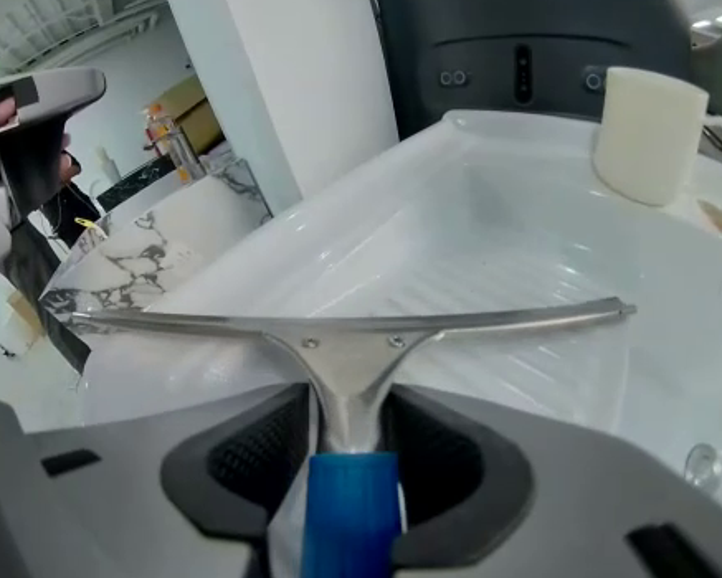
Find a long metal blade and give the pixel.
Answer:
(349, 321)

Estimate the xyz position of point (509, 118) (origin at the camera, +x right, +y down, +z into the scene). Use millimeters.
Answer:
(179, -196, 231)

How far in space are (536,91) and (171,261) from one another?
663 mm

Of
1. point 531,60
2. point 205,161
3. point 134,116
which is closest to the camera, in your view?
point 531,60

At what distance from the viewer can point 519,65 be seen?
0.806 feet

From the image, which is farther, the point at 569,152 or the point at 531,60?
the point at 531,60

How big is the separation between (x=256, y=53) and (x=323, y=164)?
172 millimetres

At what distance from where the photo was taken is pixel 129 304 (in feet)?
1.155

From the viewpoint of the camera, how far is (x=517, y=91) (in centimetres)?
27.6

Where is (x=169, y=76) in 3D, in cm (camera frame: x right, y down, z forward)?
(-255.1, -277.9, 207.5)

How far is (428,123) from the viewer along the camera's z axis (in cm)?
40.7

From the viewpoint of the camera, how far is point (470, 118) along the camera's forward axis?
0.262 m

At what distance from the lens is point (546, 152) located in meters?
0.208

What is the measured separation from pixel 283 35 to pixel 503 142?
0.298 meters

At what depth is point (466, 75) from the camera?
30.2 centimetres

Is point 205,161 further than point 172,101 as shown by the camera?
No

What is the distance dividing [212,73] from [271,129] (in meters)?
0.167

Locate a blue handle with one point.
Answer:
(341,539)

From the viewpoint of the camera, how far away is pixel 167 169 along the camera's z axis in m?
0.938
